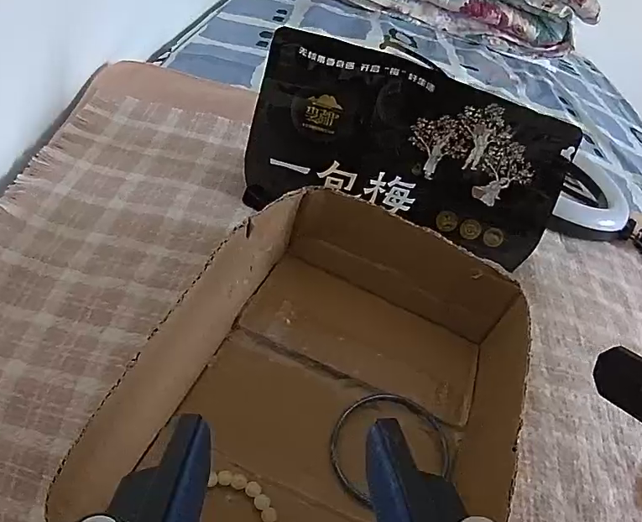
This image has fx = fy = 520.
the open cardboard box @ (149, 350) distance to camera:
22.0 centimetres
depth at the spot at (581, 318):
41.6 centimetres
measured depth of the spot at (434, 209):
39.0 centimetres
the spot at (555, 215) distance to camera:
49.5 centimetres
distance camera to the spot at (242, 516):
22.5 centimetres
